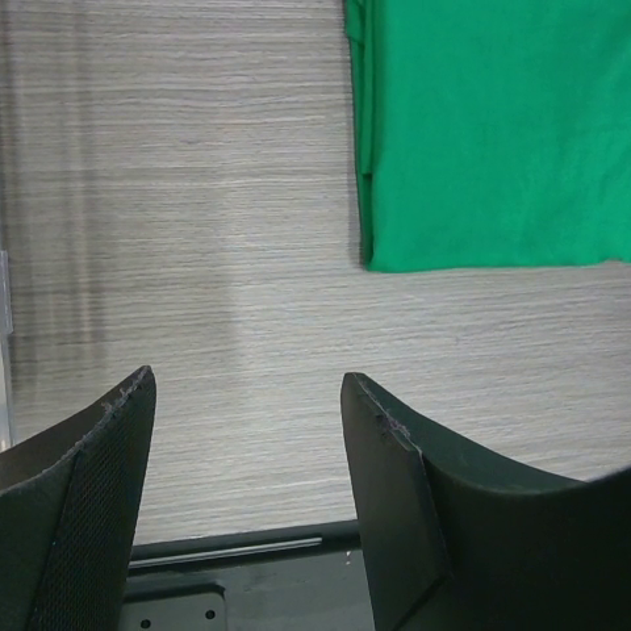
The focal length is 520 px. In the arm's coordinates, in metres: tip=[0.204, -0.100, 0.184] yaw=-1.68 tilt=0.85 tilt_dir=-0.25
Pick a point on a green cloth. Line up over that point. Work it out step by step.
Green cloth: pixel (515, 118)
Spot straight below the gripper: (211, 338)
Gap right in the image ≈ 0.196 m
Gap up in the image ≈ 0.142 m
Image right, in the arm's axes = (cos(yaw), sin(yaw)) = (cos(-1.68), sin(-1.68)) = (-0.109, -0.994)
Image up, in the arm's axes = (-sin(yaw), cos(yaw)) = (0.994, -0.109)
Move = gap right * image right + gap up * image up = 0.196 * (-0.109, -0.994) + 0.142 * (0.994, -0.109) = (0.120, -0.210) m
New position = tip + move = (0.204, -0.100) + (0.120, -0.210) = (0.324, -0.310) m
Distance to move = sqrt(0.120^2 + (-0.210)^2) = 0.242 m
Lined up to begin with (within 0.02 m)? 0.242 >= 0.02, so no
